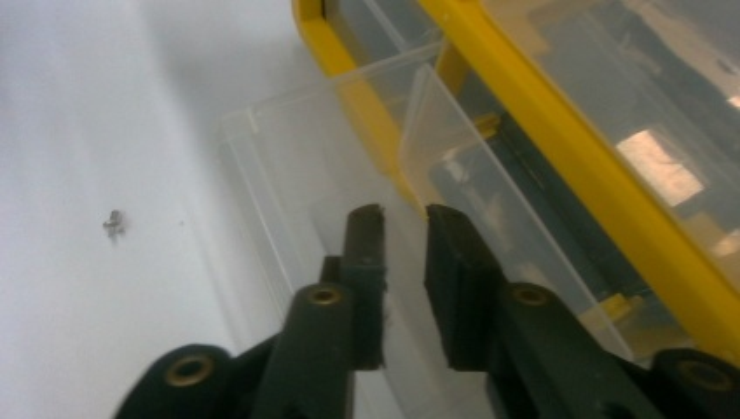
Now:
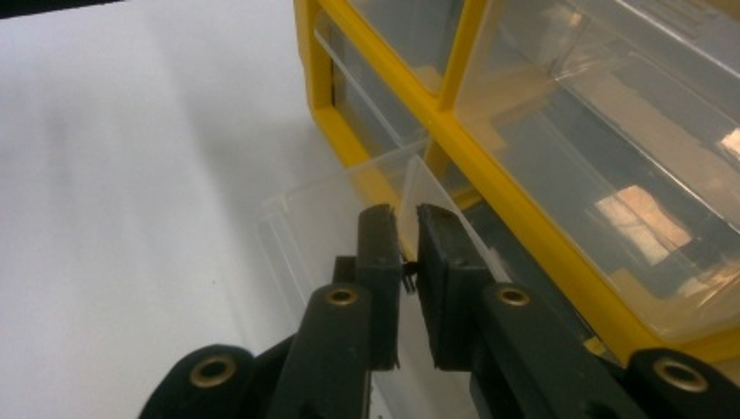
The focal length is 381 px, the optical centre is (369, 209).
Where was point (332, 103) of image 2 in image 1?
[322, 14]
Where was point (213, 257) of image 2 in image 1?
[180, 194]
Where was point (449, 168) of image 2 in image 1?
[467, 83]
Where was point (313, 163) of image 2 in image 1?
[298, 87]
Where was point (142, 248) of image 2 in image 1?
[95, 183]
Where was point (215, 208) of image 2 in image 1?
[182, 138]
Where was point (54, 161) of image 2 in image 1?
out of view
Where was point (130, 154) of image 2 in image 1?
[78, 71]
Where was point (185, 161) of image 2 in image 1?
[146, 81]
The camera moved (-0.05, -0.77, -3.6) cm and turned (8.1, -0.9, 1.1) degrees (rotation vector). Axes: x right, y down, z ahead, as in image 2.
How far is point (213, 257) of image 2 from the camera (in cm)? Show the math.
Match in image 1: (180, 194)
Lens distortion: small
With the camera's turn undone = (180, 194) rotated by (-8.1, 0.9, -1.1) degrees = (187, 251)
Parallax in x = 187 - 213 = -26 px
Pixels from centre = 187 - 369 = -182 px
Depth = (focal length * move right - pixels from centre * move ahead) / parallax = (381 * (-0.05) - (-182) * (-3.6)) / (-26) = (-19.05 - 655.2) / (-26) = -674.25 / (-26) = 25.9 cm
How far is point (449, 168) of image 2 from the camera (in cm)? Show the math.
Match in image 1: (467, 83)
Lens distortion: small
With the camera's turn undone = (467, 83) rotated by (-8.1, 0.9, -1.1) degrees = (468, 138)
Parallax in y = 138 - 168 = -30 px
Pixels from centre = 138 - 209 = -71 px
Depth = (focal length * move down - pixels from centre * move ahead) / parallax = (381 * (-0.77) - (-71) * (-3.6)) / (-30) = (-293.37 - 255.6) / (-30) = -548.97 / (-30) = 18.3 cm
